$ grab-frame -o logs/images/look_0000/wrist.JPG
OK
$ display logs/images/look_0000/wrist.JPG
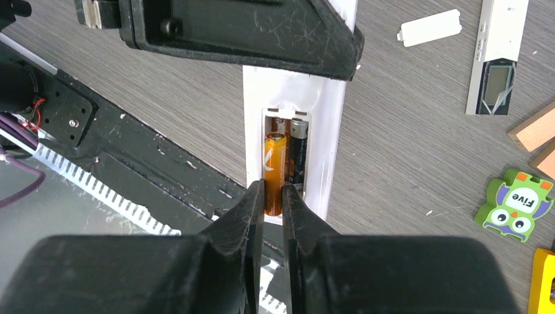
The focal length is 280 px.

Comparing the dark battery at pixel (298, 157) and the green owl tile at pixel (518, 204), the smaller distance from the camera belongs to the dark battery.
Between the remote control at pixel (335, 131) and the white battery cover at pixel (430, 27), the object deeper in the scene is the white battery cover.
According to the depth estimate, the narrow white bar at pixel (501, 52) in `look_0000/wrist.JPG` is 265 millimetres from the camera.
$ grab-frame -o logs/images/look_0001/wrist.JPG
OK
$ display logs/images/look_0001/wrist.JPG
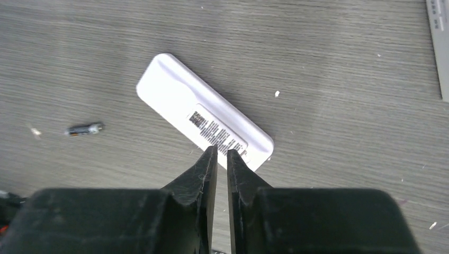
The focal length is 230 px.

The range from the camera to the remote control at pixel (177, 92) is 195 millimetres.
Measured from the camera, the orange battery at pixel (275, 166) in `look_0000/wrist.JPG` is 136 millimetres away.
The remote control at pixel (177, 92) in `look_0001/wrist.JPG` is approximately 49 millimetres in width.
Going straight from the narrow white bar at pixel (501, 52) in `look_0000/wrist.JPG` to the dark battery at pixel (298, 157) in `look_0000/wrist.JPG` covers 256 millimetres.
